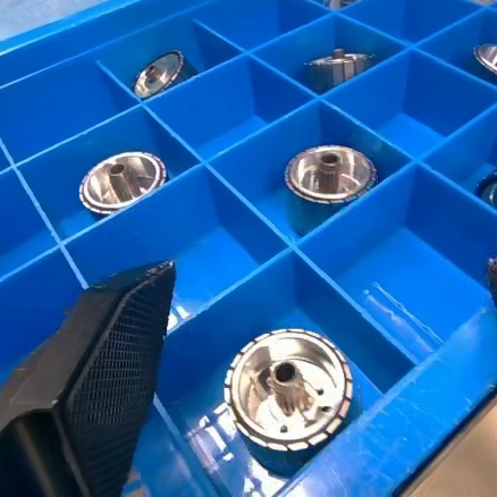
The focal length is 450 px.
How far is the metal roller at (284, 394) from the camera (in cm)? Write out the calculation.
True size ~ 3.5 cm
Edges: (241, 435), (336, 347)
Size in pixels = sqrt((336 - 241)**2 + (435 - 347)**2) = 129 px
Distance from the camera = focal length * true size / size in pixels = 450 * 3.5 / 129 = 12.2 cm
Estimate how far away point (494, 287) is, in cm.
9.8
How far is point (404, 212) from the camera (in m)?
0.178
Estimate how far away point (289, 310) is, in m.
0.160
